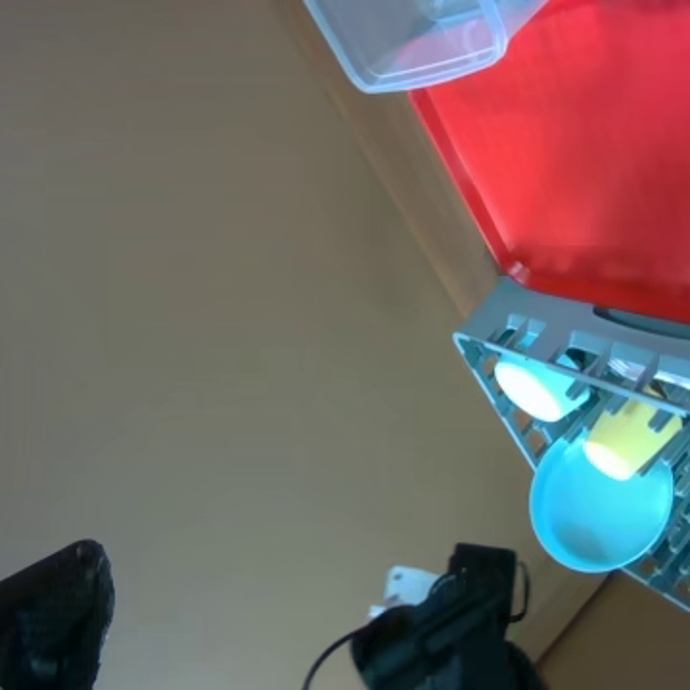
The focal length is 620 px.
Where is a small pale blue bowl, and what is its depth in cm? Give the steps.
Pixel: (598, 516)
Endpoints: (531, 496), (665, 527)
Apparent size = √((665 - 531)² + (527 - 496)²) = 138 px
Actual size ≈ 16.5 cm
Depth = focal length · actual size / apparent size = 620 · 16.5 / 138 = 74.1 cm
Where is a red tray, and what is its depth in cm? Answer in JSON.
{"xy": [667, 142], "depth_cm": 45.2}
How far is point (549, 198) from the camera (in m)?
0.598
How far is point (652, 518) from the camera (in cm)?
69.1
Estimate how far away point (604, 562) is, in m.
0.688
